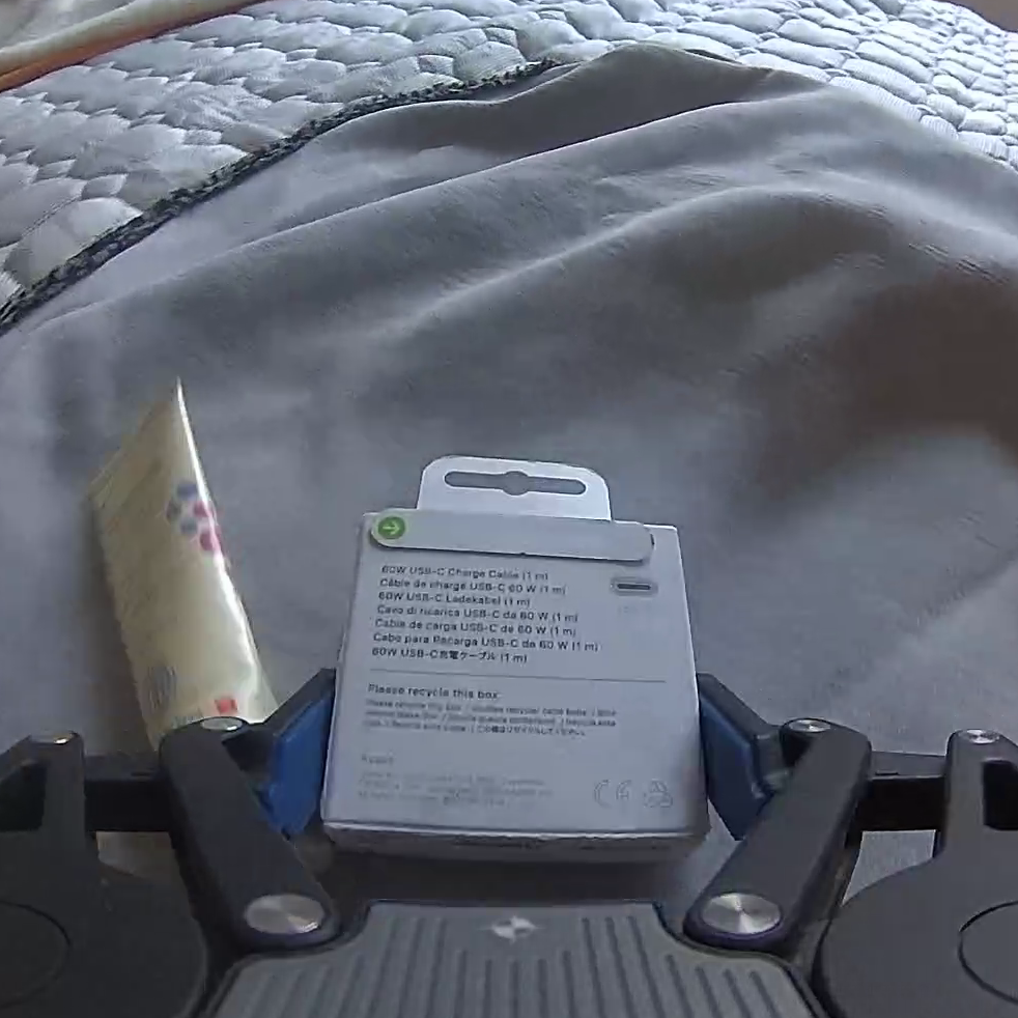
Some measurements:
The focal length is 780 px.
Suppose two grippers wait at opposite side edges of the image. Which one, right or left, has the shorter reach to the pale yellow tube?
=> Left.
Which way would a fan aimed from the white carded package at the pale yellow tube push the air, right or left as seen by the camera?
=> Left.
